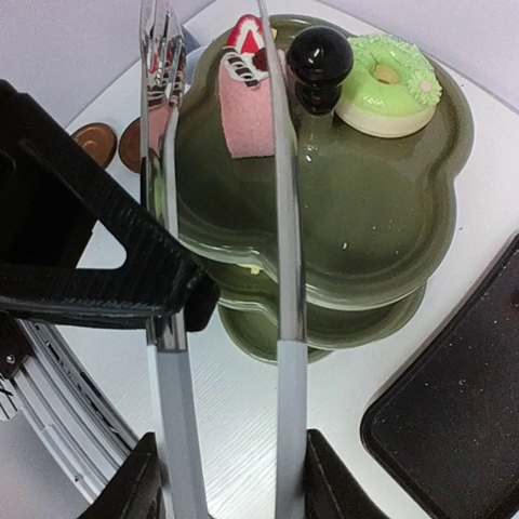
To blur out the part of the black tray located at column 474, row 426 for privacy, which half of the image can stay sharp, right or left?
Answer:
Left.
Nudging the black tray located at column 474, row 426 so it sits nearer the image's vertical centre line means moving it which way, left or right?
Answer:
Left.
